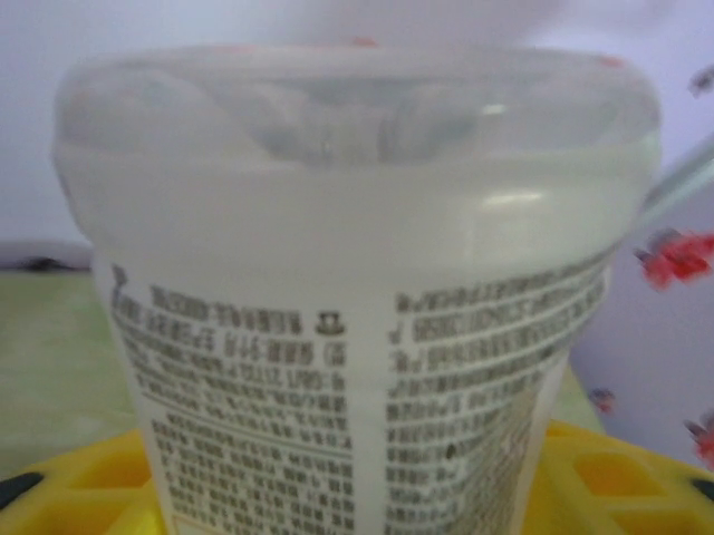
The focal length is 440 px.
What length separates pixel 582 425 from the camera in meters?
0.683

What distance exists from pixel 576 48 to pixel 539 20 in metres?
0.065

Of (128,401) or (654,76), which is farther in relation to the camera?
(654,76)

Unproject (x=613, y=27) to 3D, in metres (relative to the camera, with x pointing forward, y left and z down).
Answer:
(0.404, -0.238, -0.223)

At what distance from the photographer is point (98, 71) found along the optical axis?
0.975 feet

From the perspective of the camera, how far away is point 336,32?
327 mm

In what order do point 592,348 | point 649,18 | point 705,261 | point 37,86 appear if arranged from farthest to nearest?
point 592,348 > point 705,261 > point 649,18 > point 37,86

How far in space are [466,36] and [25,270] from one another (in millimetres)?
466

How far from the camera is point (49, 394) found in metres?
0.375

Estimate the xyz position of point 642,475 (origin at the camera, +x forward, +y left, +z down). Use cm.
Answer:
(6.6, -4.3, 3.2)

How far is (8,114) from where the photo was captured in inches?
11.98

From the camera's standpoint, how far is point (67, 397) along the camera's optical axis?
1.246 ft

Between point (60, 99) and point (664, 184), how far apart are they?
0.793 metres

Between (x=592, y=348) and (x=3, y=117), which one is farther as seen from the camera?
(x=592, y=348)

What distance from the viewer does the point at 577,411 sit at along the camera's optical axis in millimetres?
695

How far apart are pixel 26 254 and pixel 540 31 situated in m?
0.522

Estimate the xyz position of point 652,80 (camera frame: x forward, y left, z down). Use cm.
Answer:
(47.1, -32.0, -20.2)

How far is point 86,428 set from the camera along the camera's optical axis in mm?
374

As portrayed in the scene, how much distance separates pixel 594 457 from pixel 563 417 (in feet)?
2.295

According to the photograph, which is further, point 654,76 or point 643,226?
point 643,226

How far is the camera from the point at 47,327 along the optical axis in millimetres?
403

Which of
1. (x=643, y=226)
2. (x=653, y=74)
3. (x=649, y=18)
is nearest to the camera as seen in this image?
(x=649, y=18)

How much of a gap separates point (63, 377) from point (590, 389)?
2.646 ft
